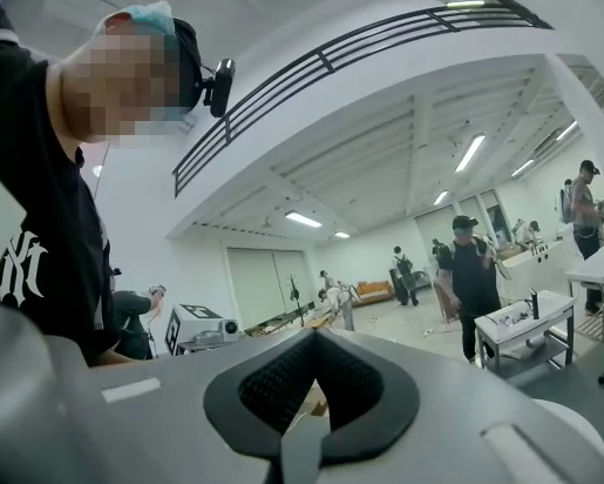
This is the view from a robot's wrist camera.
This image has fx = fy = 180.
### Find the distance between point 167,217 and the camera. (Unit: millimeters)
Roughly 2641 mm from the viewpoint.

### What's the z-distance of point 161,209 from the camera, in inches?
That's 101.3 in.

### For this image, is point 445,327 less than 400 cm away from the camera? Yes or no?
Yes.

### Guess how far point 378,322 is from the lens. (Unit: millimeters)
I'd estimate 3940 mm.

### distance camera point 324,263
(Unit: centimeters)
About 578.5 cm from the camera.

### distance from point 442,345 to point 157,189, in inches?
Straight line: 206.2 in.

